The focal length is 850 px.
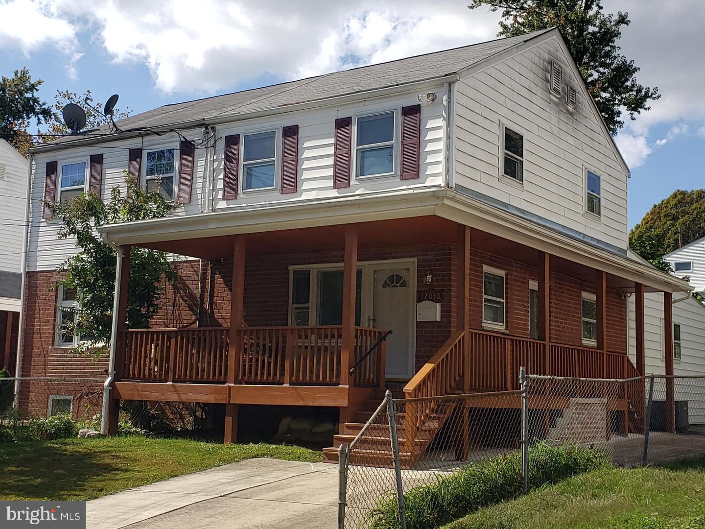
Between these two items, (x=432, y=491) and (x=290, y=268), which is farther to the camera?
(x=290, y=268)

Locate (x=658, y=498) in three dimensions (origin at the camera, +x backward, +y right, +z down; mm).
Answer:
(-8039, 2910, 2226)

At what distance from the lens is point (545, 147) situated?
57.8ft

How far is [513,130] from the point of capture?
54.5ft

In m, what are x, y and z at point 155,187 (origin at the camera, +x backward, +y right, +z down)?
(-18.16, -4.22, -1.64)

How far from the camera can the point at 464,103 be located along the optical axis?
14.9 metres

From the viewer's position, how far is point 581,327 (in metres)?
18.6

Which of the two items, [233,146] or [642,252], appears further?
[642,252]

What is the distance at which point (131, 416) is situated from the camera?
1564cm

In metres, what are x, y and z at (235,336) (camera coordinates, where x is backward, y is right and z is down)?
(-13.20, -1.83, 1.12)

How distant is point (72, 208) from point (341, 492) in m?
12.5

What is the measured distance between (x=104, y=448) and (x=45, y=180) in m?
9.55

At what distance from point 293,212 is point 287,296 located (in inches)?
155

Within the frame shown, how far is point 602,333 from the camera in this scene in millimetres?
15836

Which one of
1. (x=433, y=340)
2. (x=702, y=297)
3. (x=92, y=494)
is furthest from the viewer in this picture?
(x=702, y=297)

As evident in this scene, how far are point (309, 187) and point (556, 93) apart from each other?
6.35m

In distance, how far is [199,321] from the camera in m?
17.2

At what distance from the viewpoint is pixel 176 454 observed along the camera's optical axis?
38.4ft

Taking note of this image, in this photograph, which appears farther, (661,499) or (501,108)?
(501,108)

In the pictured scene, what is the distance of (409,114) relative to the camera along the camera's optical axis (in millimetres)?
14898

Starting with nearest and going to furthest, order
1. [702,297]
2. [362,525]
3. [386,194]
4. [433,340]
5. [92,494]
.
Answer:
1. [362,525]
2. [92,494]
3. [386,194]
4. [433,340]
5. [702,297]

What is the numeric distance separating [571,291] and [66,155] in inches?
467

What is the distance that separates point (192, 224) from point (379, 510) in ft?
24.6
